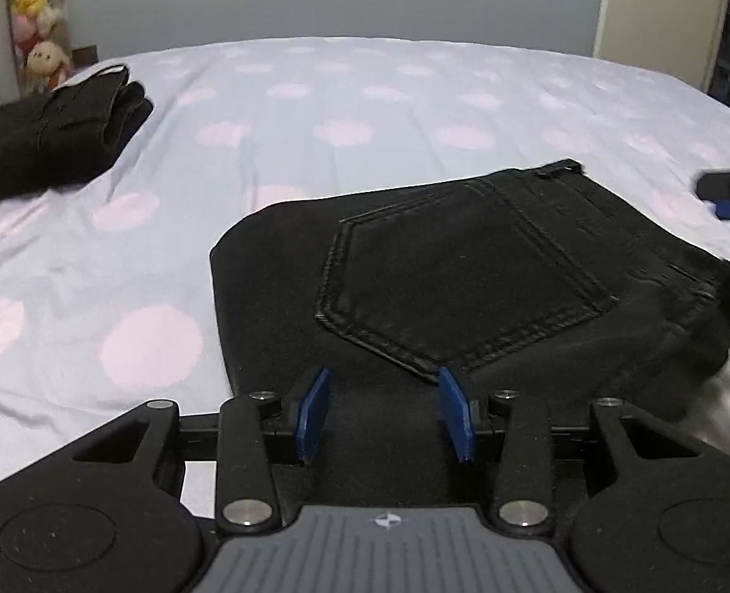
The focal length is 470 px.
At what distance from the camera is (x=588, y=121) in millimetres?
669

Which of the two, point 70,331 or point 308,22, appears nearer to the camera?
point 70,331

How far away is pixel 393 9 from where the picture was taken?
164.2 cm

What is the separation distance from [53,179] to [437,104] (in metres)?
0.543

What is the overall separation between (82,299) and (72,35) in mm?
1966

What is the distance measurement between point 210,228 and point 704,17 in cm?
244.6

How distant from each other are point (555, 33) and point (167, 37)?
1660 millimetres

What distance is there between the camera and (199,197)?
17.04 inches

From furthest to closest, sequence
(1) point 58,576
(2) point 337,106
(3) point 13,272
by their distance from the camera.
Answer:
(2) point 337,106 > (3) point 13,272 > (1) point 58,576

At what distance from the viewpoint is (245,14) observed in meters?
1.609

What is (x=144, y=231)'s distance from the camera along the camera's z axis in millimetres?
385

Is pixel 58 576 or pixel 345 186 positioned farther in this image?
pixel 345 186

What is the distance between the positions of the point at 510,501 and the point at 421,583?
0.021 metres

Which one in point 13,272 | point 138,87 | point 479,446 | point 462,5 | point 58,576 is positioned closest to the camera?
point 58,576

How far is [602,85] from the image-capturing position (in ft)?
2.857

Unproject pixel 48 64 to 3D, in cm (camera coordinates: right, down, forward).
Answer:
(-130.5, -90.6, 141.7)

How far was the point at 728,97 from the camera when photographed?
2.756 metres

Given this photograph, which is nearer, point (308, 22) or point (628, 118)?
point (628, 118)

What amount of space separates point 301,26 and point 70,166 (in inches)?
61.30

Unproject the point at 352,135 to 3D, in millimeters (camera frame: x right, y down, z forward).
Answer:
(-16, -197, 555)

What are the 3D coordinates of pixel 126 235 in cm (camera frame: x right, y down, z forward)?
(-21.3, -5.1, 37.9)

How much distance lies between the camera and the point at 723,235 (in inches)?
16.65

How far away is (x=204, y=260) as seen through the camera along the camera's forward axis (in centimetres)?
35.9
